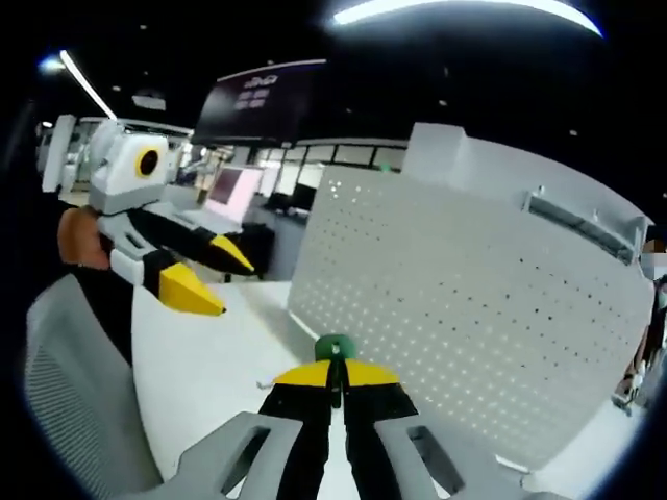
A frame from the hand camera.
**Question:** i need the depth for the point at (x=439, y=377)
[inches]
**Answer:** 11.2

**Question:** Given the point at (x=298, y=215) and the point at (x=357, y=192), return the one closer to the camera.
**Answer:** point at (x=357, y=192)

**Question:** Would you say the point at (x=316, y=245) or the point at (x=309, y=386) is farther from the camera?
**Answer:** point at (x=316, y=245)

